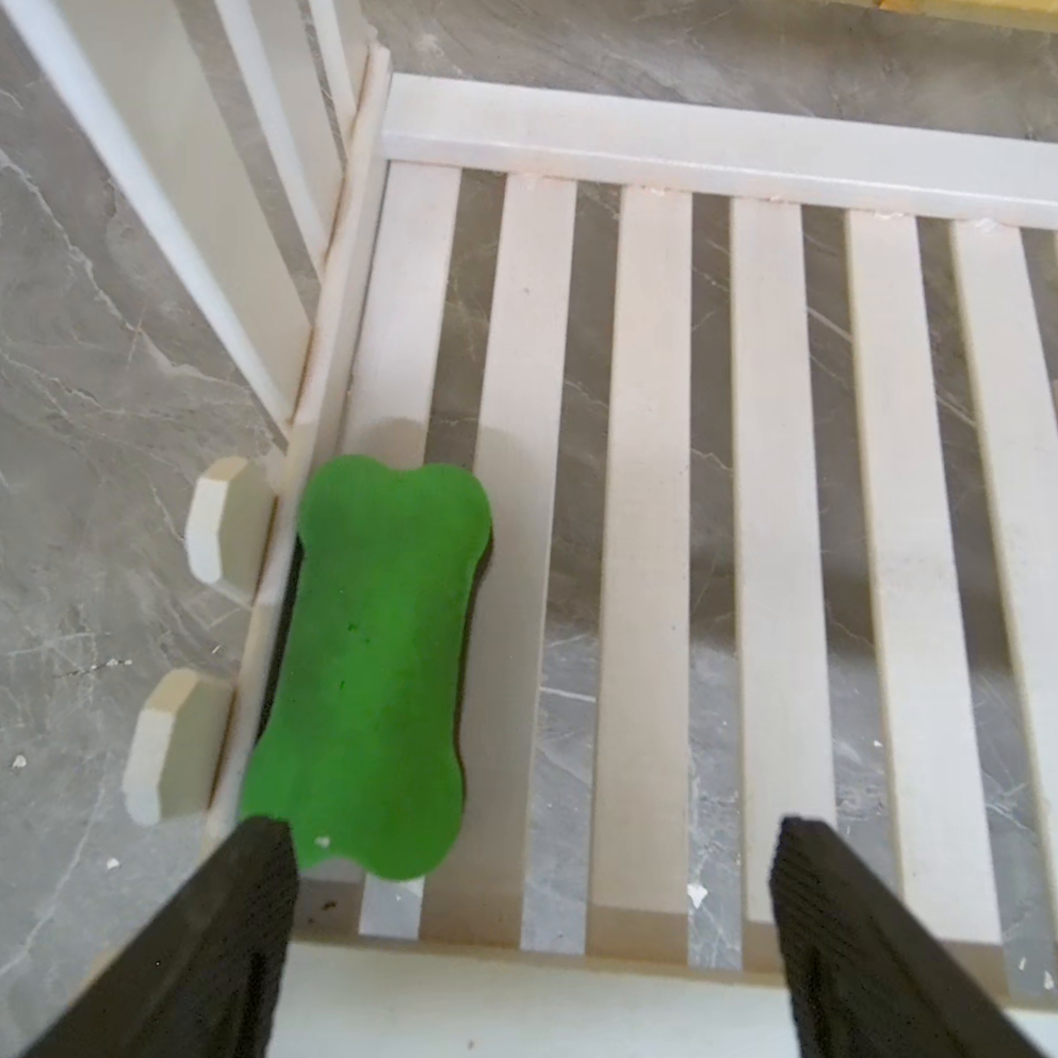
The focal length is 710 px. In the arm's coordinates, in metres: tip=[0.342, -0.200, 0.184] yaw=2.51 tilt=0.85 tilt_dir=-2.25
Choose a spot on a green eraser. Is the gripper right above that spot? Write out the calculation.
Green eraser: pixel (357, 761)
Going straight down, the gripper lands at: (507, 826)
Gap right in the image ≈ -0.028 m
Gap up in the image ≈ 0.011 m
Image right, in the arm's axes = (cos(yaw), sin(yaw)) = (cos(2.51), sin(2.51)) = (-0.807, 0.590)
Image up, in the arm's axes = (-sin(yaw), cos(yaw)) = (-0.590, -0.807)
Move = gap right * image right + gap up * image up = -0.028 * (-0.807, 0.590) + 0.011 * (-0.590, -0.807) = (0.016, -0.025) m
New position = tip + move = (0.342, -0.200) + (0.016, -0.025) = (0.358, -0.225) m
Length of the move = sqrt(0.016^2 + (-0.025)^2) = 0.030 m
Lined up (within 0.02 m)? 0.030 >= 0.02, so no
